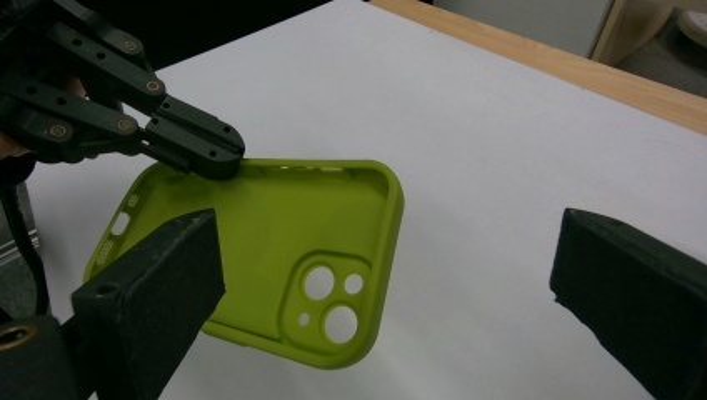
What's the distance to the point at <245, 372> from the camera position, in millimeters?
Its depth is about 217 mm.
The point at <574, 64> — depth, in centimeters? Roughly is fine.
I'd estimate 44 cm.
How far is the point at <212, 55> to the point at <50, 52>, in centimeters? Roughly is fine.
approx 38 cm
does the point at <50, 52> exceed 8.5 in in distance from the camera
nope
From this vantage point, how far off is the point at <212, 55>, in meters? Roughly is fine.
0.51 m from the camera.
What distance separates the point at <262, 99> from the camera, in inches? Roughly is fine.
Roughly 17 in from the viewpoint.
